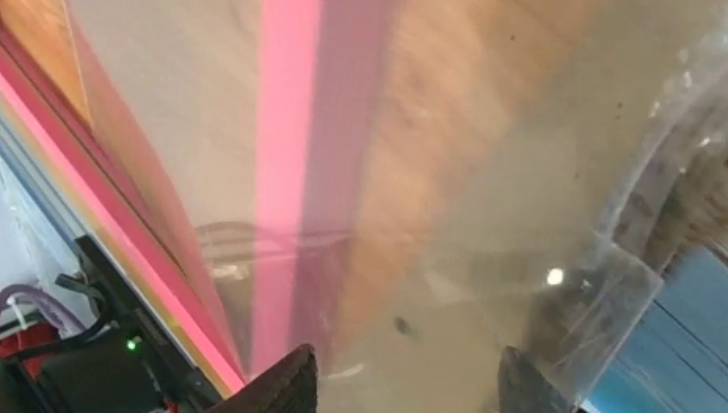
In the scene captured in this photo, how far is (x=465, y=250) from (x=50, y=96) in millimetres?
320

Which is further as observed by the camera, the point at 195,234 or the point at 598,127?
the point at 195,234

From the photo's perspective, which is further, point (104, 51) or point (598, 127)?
point (104, 51)

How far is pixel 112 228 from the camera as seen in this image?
35.0 centimetres

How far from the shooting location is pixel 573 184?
0.416ft

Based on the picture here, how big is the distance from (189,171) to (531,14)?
0.196m

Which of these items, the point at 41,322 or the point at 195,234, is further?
the point at 41,322

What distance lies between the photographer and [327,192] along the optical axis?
196 millimetres

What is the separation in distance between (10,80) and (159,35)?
189mm

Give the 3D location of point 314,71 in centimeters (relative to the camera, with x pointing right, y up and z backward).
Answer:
(-1.0, 3.0, -15.8)

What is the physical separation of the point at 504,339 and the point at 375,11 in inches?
3.17

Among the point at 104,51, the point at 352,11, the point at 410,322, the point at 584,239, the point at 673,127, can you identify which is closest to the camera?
the point at 673,127

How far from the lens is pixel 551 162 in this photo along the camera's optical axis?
13.0 centimetres

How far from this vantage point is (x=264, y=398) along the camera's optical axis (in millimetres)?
108

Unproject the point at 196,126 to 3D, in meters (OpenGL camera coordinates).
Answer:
(-0.061, 0.029, -0.265)

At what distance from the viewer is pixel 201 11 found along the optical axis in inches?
8.87

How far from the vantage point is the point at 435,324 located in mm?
181

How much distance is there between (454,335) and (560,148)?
0.223 ft

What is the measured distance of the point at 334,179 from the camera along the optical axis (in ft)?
0.627

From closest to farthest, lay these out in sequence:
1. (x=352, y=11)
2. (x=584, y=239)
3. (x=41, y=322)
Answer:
1. (x=584, y=239)
2. (x=352, y=11)
3. (x=41, y=322)

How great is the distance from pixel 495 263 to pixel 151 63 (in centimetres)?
17.8

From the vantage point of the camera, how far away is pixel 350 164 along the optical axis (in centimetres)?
18.5

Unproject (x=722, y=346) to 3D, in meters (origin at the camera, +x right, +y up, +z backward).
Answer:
(0.062, -0.024, -0.109)
